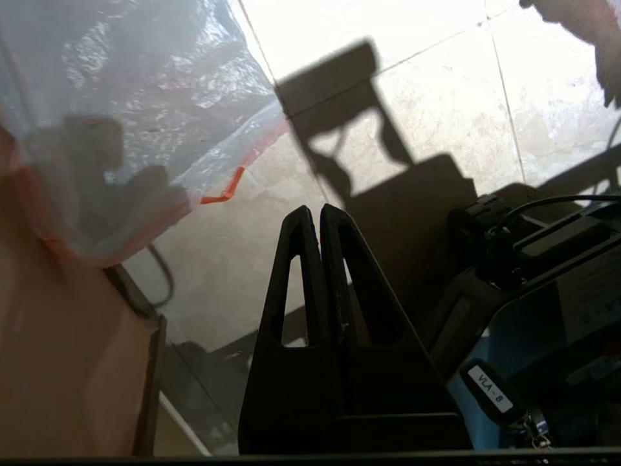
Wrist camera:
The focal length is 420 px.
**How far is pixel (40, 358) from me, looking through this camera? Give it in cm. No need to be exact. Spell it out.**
thirty-three centimetres

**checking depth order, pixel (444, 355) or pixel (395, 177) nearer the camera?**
pixel (444, 355)

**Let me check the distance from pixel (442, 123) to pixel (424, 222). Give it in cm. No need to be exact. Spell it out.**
sixteen centimetres

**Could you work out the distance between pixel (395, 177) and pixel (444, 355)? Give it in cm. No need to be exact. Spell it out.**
thirty centimetres

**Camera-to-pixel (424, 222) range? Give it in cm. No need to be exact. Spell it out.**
seventy centimetres

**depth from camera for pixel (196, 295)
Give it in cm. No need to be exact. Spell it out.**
sixty-three centimetres

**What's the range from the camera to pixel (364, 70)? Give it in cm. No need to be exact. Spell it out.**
fifty-nine centimetres

